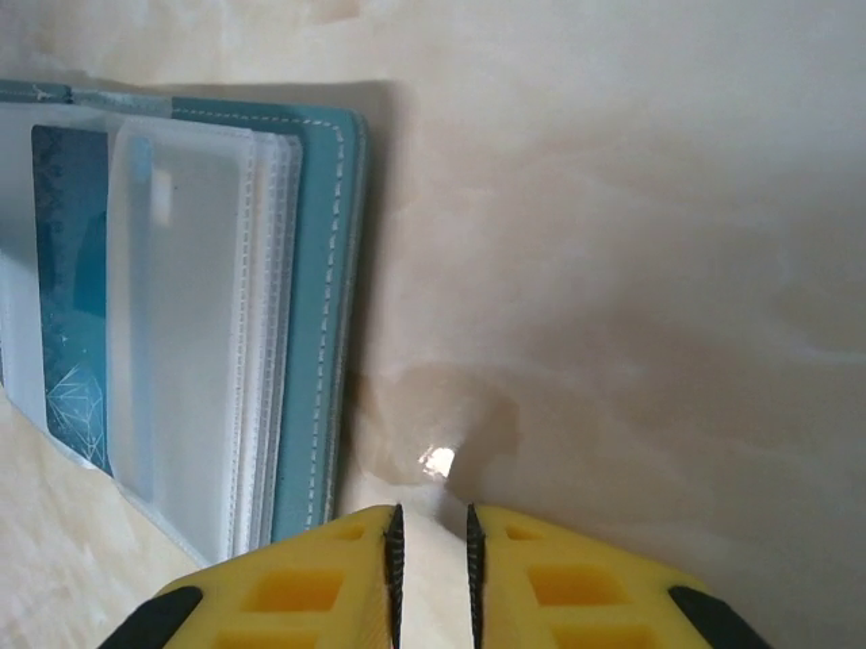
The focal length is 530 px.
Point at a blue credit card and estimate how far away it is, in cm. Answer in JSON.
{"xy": [71, 156], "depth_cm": 12.5}
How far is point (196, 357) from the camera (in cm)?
10.7
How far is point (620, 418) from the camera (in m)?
0.08
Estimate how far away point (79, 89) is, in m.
0.13
